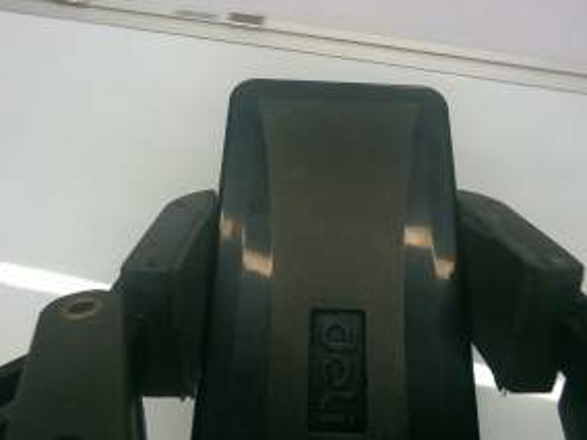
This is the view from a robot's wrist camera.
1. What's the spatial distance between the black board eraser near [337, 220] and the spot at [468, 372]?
3.4 centimetres.
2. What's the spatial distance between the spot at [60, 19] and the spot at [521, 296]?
25.7 centimetres.
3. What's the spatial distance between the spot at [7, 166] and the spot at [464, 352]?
19.9 centimetres.
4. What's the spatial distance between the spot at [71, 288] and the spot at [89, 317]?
11.9 centimetres.
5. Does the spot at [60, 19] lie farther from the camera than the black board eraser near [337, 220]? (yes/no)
Yes.
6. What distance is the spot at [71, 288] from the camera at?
16.9 centimetres.
